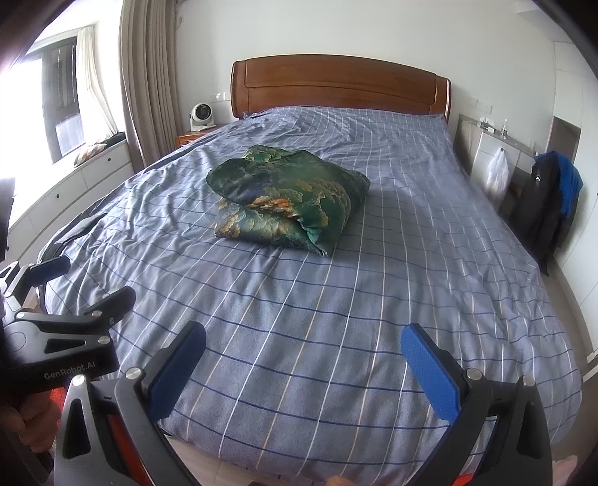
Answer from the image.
(1) What is the depth value of the point at (393, 141)?
Solution: approx. 47.8 in
(2) Tell me the distance between the camera and the duvet seen at (336, 318).
Solution: approx. 10.5 in
(3) How far off is the garment seen at (288, 196) from whoever took this picture?
Solution: approx. 11.5 in
(4) From this vantage point, how far off is the point at (389, 287)?
Solution: approx. 12.3 in
(5) Tell me how far into the scene the point at (190, 241) sits, measured from the camera.
Solution: approx. 13.6 in
(6) Looking at this photo, what's the depth of the point at (328, 131)?
Solution: approx. 49.6 in
